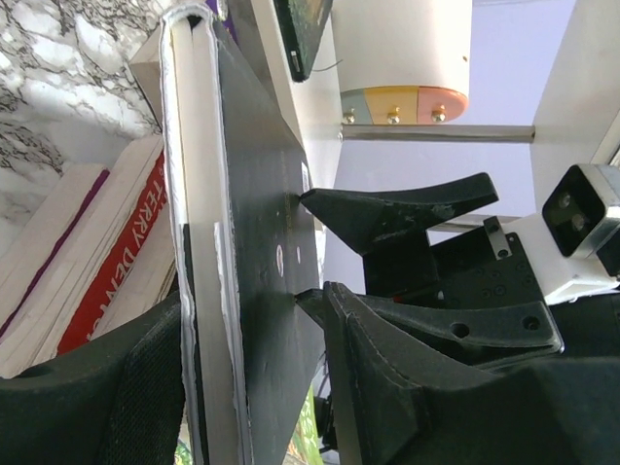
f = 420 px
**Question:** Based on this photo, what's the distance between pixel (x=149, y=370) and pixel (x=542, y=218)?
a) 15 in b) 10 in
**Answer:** b) 10 in

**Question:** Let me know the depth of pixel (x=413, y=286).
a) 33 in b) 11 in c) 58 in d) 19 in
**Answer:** b) 11 in

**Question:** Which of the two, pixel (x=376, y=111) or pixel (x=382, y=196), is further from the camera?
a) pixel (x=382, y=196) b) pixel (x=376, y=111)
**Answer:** b) pixel (x=376, y=111)

